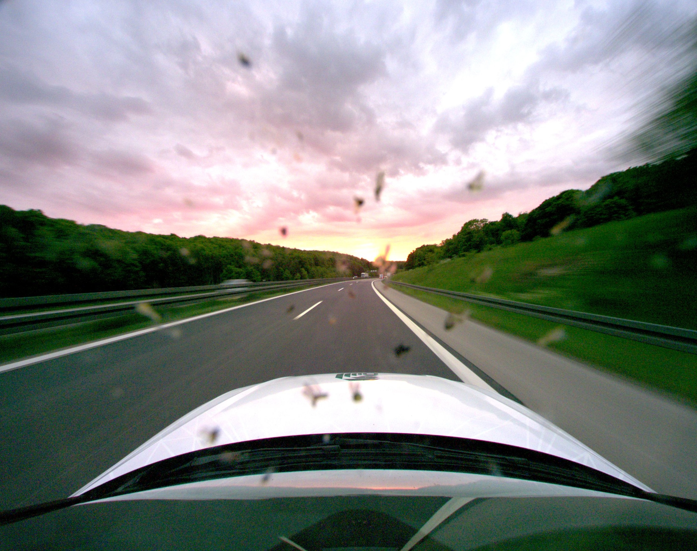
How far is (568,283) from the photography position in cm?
970

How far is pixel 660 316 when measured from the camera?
6.18 meters

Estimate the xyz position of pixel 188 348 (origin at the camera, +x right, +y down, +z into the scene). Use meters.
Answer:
(-3.53, 1.57, 5.58)

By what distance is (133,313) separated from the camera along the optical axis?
8175 millimetres

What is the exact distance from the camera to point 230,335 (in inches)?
273

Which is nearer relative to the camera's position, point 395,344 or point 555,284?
point 395,344

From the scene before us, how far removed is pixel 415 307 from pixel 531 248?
9.97 m

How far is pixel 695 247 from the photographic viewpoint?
7034 mm

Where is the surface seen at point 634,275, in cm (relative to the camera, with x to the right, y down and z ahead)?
(841, 6, 780)

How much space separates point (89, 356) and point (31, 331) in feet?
6.21

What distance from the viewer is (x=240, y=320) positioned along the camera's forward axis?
9.13m

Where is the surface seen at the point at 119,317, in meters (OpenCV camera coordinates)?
(-7.38, 1.35, 8.24)

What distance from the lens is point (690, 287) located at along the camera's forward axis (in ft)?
20.7

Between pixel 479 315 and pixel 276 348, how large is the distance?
6.55 m

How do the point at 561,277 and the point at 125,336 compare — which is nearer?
the point at 125,336

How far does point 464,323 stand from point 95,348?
9.40 meters

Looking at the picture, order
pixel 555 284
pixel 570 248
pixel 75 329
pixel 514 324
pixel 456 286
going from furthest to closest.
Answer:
1. pixel 456 286
2. pixel 570 248
3. pixel 555 284
4. pixel 75 329
5. pixel 514 324

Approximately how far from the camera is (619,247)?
388 inches

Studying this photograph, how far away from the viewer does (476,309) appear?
9.27m

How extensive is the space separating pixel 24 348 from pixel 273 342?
209 inches

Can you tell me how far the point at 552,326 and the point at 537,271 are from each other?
254 inches

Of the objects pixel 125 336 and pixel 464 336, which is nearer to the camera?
pixel 464 336

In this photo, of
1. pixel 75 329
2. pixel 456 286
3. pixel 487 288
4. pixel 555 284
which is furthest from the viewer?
pixel 456 286
